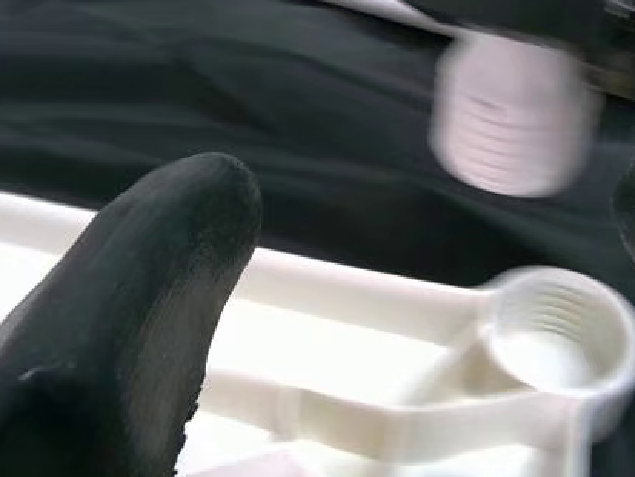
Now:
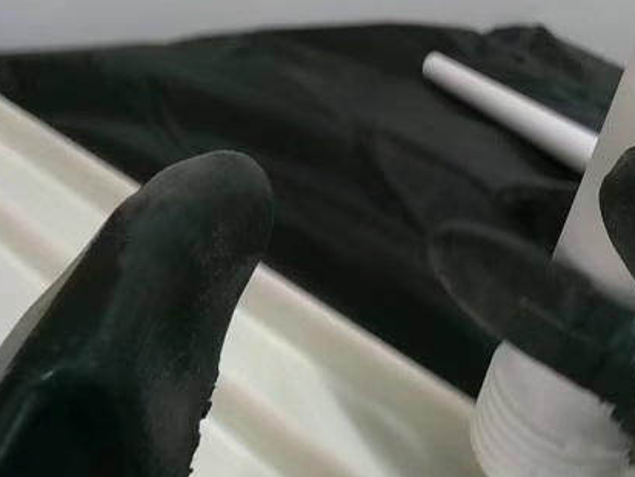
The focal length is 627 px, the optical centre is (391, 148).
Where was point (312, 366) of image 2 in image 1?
hidden
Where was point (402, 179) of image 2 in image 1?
[237, 84]
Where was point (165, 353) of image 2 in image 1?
on the gripper
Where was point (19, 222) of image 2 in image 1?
out of view
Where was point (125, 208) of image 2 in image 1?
on the gripper
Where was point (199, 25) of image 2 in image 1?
out of view
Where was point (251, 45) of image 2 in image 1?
out of view
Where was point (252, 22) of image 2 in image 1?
out of view
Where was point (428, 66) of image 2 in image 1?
out of view
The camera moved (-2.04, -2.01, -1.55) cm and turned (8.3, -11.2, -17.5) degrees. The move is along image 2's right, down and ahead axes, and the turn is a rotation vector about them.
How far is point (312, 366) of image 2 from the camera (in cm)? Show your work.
Same point in image 1: hidden, so can't triangulate
Depth ≈ 26.6 cm
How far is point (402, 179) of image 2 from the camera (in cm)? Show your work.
Same point in image 1: (237, 84)
Lens distortion: small
With the camera's turn undone = (237, 84) rotated by (-8.3, 11.2, 17.5) degrees = (373, 151)
Disparity in x = 373 - 402 = -29 px
Pixels from centre = 373 - 391 = -18 px
Depth = (focal length × move right - pixels from centre × move ahead) / disparity = (627 × (-2.04) - (-18) × (-1.55)) / (-29) = (-1279.08 - 27.9) / (-29) = -1306.98 / (-29) = 45.1 cm
